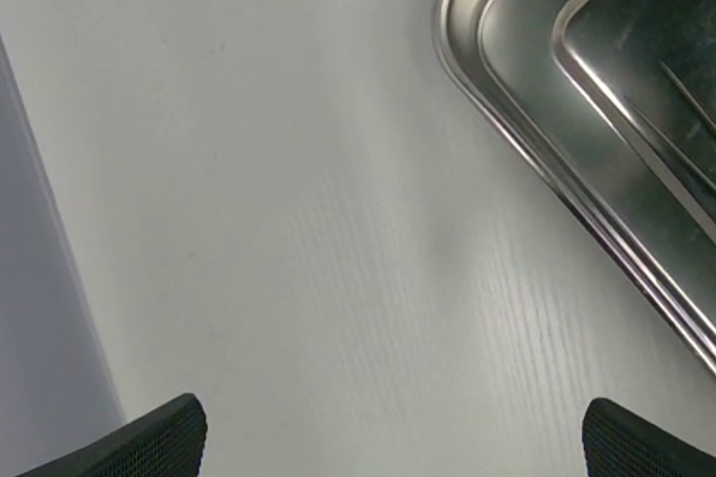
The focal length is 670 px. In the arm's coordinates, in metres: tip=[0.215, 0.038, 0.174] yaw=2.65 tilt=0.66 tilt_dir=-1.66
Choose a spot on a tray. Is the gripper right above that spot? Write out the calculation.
Tray: pixel (644, 6)
Where the gripper would land: (502, 275)
Error right in the image ~ 0.050 m
Error up in the image ~ 0.110 m
Image right, in the arm's axes = (cos(yaw), sin(yaw)) = (cos(2.65), sin(2.65)) = (-0.882, 0.472)
Image up, in the arm's axes = (-sin(yaw), cos(yaw)) = (-0.472, -0.882)
Move = error right * image right + error up * image up = 0.050 * (-0.882, 0.472) + 0.110 * (-0.472, -0.882) = (-0.096, -0.073) m
Target = tip + move = (0.215, 0.038) + (-0.096, -0.073) = (0.119, -0.035) m
Distance to move = sqrt((-0.096)**2 + (-0.073)**2) = 0.121 m
Lined up (within 0.02 m)? 0.121 >= 0.02, so no
